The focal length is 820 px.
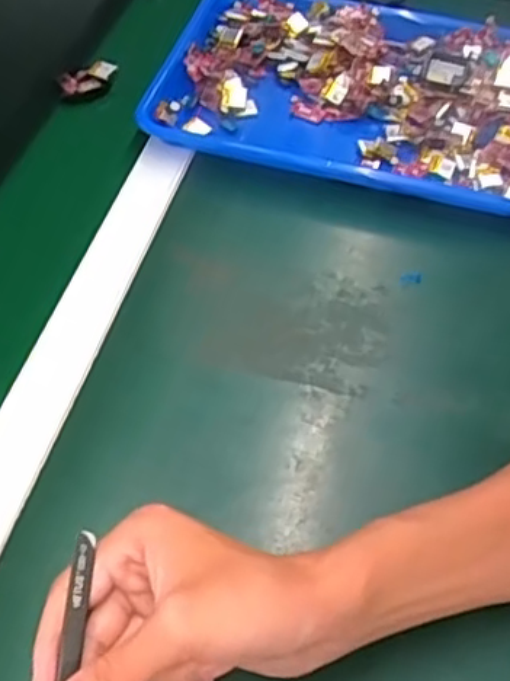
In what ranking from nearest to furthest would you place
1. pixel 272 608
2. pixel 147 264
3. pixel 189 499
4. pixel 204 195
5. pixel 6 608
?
pixel 272 608
pixel 6 608
pixel 189 499
pixel 147 264
pixel 204 195

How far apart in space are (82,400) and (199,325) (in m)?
0.096

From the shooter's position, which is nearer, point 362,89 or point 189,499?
point 189,499

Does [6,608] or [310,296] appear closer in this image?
[6,608]

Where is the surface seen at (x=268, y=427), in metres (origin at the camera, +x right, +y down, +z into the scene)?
(0.008, 0.052, 0.505)

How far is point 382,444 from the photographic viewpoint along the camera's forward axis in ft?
1.656

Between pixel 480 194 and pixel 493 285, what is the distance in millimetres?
74

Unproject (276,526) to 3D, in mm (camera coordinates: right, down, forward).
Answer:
(12, 104, 469)

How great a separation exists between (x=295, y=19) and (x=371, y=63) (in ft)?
0.297

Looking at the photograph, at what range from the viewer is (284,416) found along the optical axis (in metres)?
0.510

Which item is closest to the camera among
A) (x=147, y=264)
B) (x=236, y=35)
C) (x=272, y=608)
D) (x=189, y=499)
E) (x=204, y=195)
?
(x=272, y=608)

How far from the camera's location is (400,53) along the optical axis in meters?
0.742

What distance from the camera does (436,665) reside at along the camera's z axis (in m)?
0.420

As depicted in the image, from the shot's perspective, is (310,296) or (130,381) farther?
(310,296)

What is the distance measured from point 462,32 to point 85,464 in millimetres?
520

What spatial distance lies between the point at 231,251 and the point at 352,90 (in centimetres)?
19.7

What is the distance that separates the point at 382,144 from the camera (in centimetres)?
66.0

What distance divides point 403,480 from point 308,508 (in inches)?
2.31

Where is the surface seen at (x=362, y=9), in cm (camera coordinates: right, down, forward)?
(10.1, -31.1, 75.7)

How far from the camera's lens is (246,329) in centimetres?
54.9

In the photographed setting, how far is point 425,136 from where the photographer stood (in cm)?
66.9

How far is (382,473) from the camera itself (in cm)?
49.1

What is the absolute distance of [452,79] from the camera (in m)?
0.712
